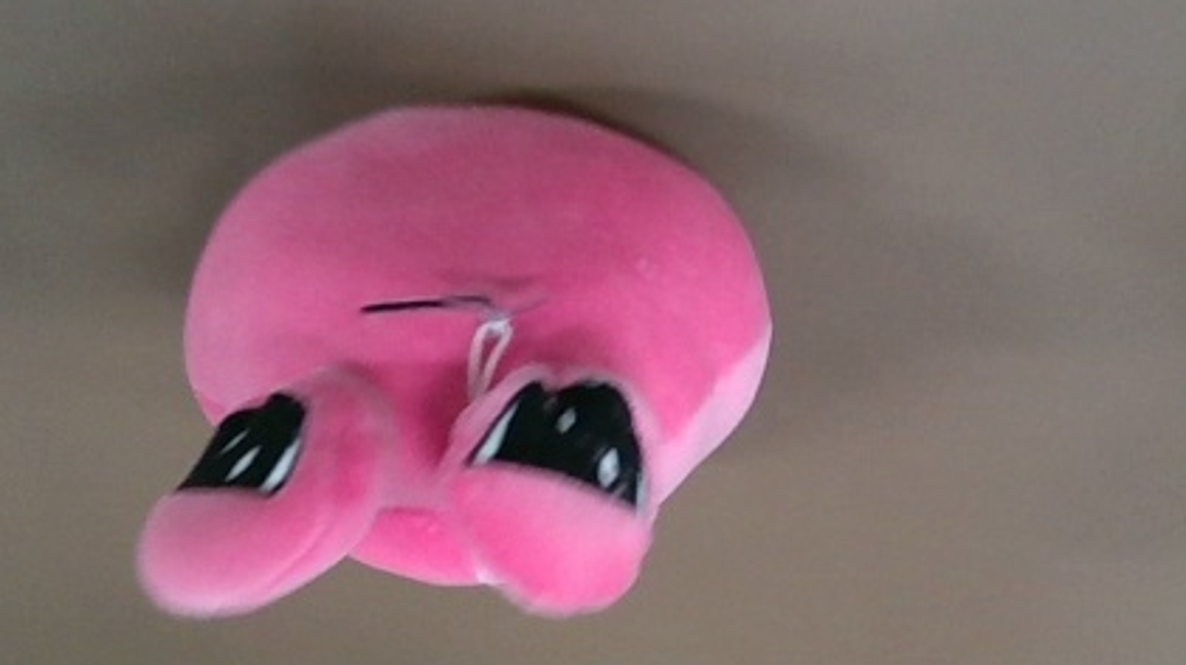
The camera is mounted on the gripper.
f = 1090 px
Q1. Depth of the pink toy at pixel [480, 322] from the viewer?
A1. Roughly 27.7 cm

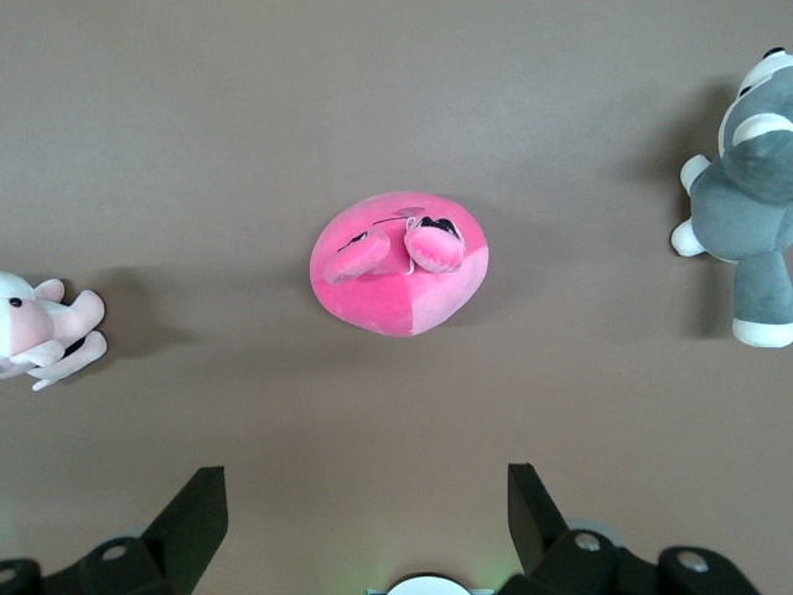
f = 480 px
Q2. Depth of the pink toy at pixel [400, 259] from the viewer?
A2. Roughly 42.4 cm

